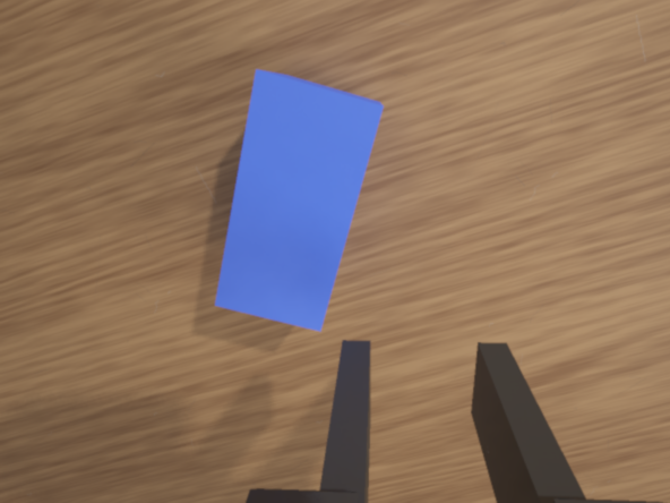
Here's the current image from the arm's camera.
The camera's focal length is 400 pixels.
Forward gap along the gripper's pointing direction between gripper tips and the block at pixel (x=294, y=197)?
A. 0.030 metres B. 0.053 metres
A
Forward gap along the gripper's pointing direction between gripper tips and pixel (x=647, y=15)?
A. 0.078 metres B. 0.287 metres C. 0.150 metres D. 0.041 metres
A
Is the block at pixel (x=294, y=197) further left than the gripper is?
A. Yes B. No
A
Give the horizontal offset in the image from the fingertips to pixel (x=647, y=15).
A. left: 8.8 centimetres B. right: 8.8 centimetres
B
